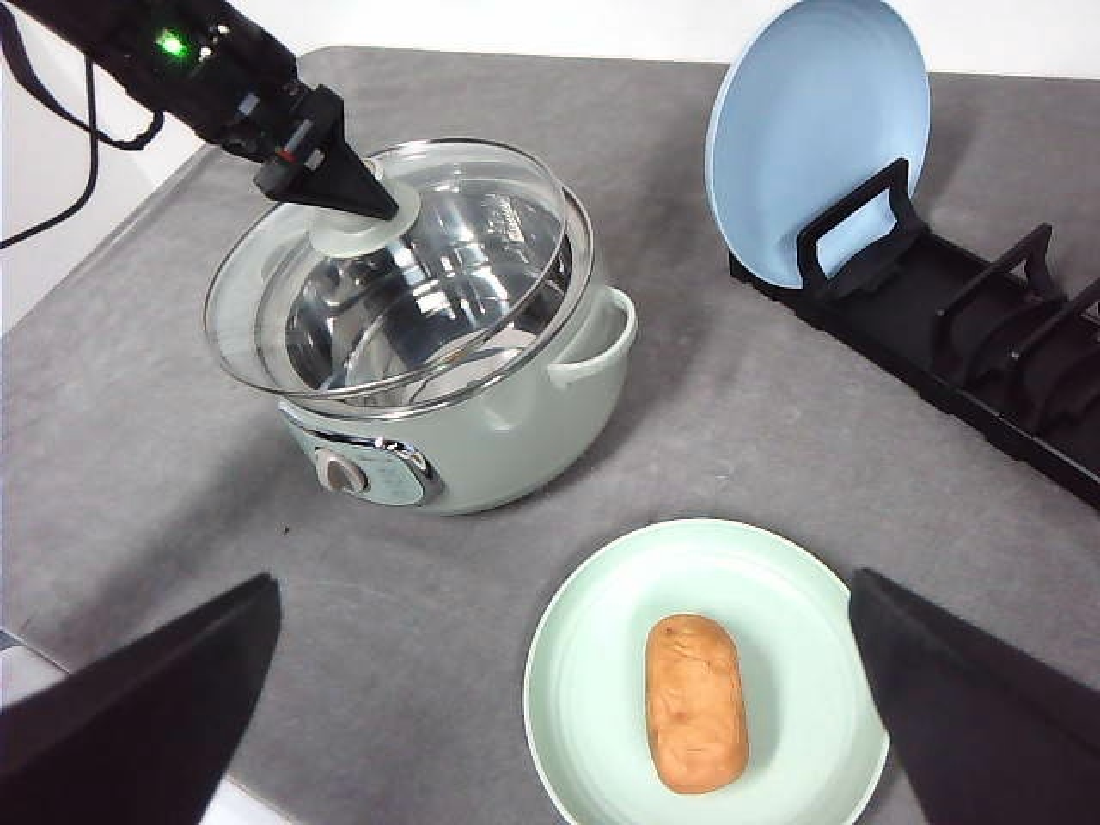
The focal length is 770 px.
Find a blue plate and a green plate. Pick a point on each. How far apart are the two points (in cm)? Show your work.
Blue plate: pixel (815, 128), depth ≈ 57.0 cm
Green plate: pixel (593, 688), depth ≈ 46.0 cm
Gap across the image ≈ 40.6 cm
Depth gap = 57.0 − 46.0 = 11.0 cm
Total distance = √(gap across the image² + depth gap²) = √(40.6² + 11.0²) = 42.1 cm
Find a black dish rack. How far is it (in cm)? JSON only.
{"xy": [965, 336], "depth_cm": 53.8}
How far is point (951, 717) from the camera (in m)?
0.087
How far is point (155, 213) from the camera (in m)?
0.913
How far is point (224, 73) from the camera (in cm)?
40.5
